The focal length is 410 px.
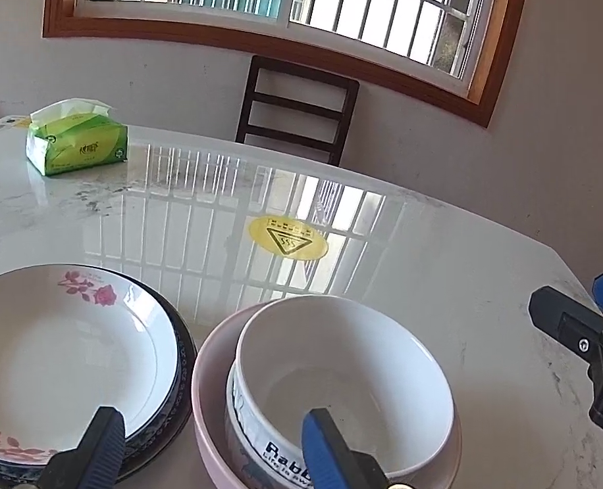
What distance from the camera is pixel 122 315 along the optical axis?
0.259 meters

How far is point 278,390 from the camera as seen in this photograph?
0.199 metres

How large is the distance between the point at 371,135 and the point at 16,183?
3.527 ft

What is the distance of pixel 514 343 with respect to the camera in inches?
17.13

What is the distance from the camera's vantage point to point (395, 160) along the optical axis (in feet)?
4.364

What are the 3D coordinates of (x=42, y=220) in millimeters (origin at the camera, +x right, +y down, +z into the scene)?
(-272, -34, 368)

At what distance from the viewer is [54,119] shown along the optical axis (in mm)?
452

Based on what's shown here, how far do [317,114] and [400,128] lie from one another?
284mm

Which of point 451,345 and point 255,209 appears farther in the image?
point 255,209

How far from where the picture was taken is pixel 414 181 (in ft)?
4.501

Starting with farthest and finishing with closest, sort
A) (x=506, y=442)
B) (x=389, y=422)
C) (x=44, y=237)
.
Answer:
(x=44, y=237)
(x=506, y=442)
(x=389, y=422)

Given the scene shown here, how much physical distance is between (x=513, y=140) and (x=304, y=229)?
1.195m

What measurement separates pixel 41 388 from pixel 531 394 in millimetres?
448

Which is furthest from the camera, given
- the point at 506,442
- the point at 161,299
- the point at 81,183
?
the point at 81,183

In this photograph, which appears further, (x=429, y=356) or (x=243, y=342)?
(x=429, y=356)

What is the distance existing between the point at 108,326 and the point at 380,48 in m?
1.302

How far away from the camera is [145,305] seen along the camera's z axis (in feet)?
0.843

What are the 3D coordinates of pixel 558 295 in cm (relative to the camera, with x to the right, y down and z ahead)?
(10.9, 1.6, 14.3)

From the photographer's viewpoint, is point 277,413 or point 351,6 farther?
point 351,6

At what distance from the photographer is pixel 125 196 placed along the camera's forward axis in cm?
45.2

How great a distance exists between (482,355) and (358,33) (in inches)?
49.16

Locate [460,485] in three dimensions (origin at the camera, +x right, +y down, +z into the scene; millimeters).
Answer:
(129, 169, 247)

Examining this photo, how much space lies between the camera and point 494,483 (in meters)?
0.255
